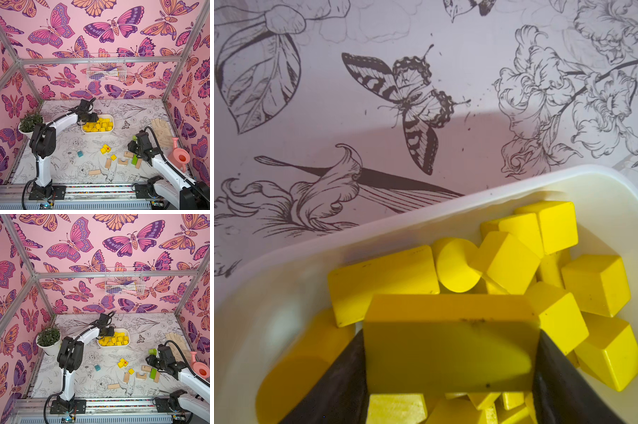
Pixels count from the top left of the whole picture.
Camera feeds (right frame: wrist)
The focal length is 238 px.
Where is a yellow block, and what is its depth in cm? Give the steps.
Location: (447, 352)
Edges: (365, 343), (538, 345)
Size in the image = √((538 − 365)² + (345 − 343)²) = 173 px
Physical size ≈ 5.8 cm
Depth = focal length × physical size / size in the image = 238 × 5.8 / 173 = 8.0 cm
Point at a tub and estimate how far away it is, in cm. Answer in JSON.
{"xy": [620, 205], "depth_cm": 15.2}
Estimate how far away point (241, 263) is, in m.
0.14
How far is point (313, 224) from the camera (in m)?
0.15
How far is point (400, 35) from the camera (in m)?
0.18
